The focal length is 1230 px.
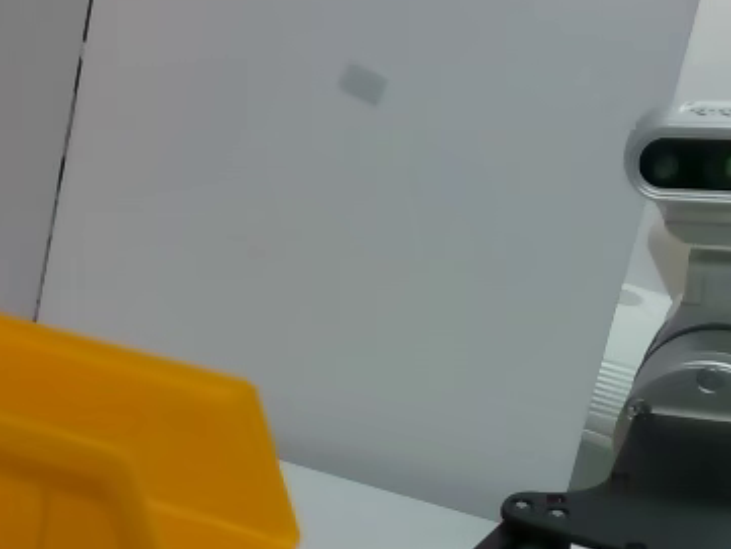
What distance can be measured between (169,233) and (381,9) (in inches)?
8.46

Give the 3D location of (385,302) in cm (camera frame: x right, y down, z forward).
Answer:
(1.4, 2.0, 86.6)

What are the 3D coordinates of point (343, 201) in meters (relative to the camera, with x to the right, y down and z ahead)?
(-0.015, -0.051, 0.863)

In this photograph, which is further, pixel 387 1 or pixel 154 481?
pixel 387 1

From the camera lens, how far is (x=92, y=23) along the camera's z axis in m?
0.874

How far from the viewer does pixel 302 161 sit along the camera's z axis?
86.4 cm

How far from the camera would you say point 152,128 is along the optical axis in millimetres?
876

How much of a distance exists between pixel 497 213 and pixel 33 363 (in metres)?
0.406

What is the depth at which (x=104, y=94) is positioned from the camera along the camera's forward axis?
87.9 centimetres

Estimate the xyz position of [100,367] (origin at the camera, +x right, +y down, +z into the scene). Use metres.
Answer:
(-0.112, 0.040, 0.522)

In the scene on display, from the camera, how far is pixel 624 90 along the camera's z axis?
2.726 feet

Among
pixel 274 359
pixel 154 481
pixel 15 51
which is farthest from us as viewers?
pixel 274 359

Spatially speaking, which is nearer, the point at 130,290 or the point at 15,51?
the point at 15,51

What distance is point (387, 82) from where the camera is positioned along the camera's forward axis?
85.1 centimetres

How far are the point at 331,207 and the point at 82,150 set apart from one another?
0.182m

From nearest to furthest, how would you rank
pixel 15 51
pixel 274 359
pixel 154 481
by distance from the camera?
1. pixel 154 481
2. pixel 15 51
3. pixel 274 359

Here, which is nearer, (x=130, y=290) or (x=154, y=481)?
(x=154, y=481)

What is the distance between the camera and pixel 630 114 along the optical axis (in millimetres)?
832

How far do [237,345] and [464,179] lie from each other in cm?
20.0

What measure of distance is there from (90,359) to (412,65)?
39.9 centimetres

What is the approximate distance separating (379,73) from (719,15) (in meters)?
1.477

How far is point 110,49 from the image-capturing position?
0.875 m

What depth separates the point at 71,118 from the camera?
881mm
